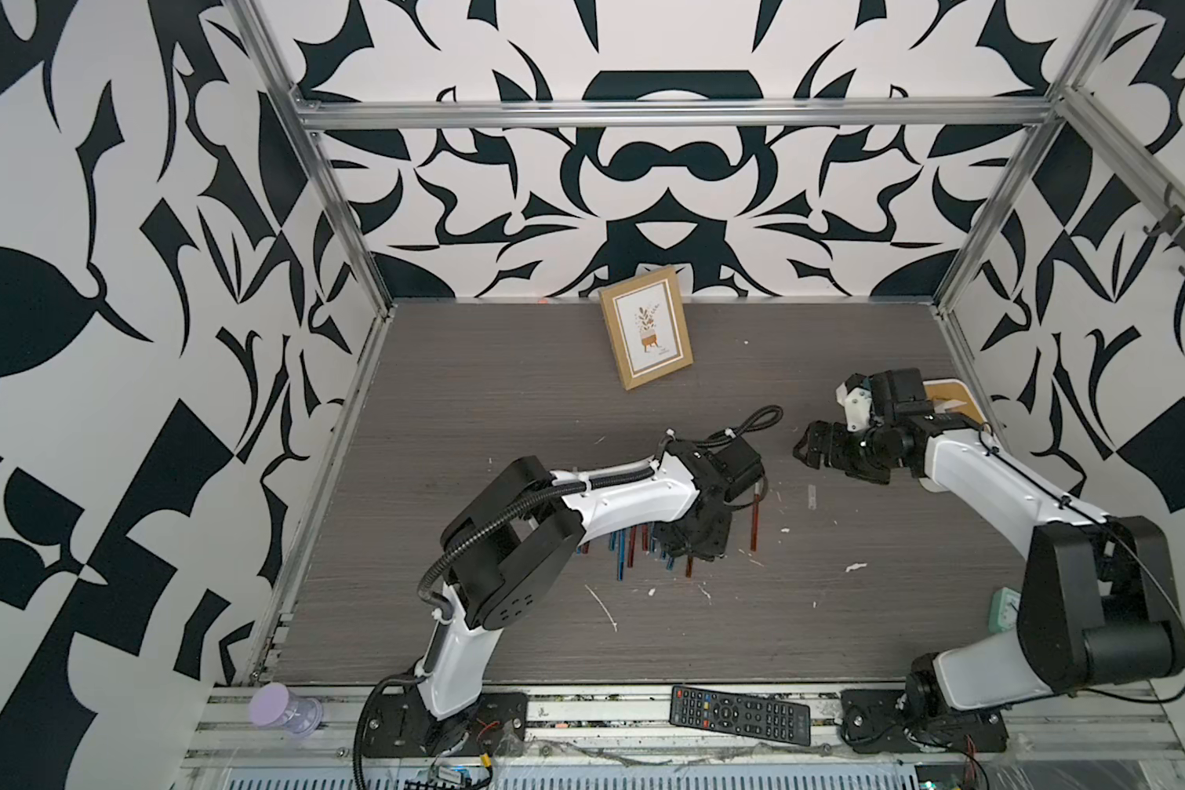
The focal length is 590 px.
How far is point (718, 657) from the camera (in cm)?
81.5
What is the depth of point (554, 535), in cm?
48.7
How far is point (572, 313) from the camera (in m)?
1.249
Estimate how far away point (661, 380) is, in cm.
108.9
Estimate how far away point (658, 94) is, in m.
0.936
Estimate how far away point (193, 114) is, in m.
0.745
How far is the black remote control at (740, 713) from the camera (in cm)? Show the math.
Opposite edges: (668, 701), (811, 725)
True size ≈ 17.9 cm
Size in pixels = √((811 - 668)² + (725 - 701)²) = 145 px
Depth = focal length × true size / size in pixels = 590 × 17.9 / 145 = 72.8 cm
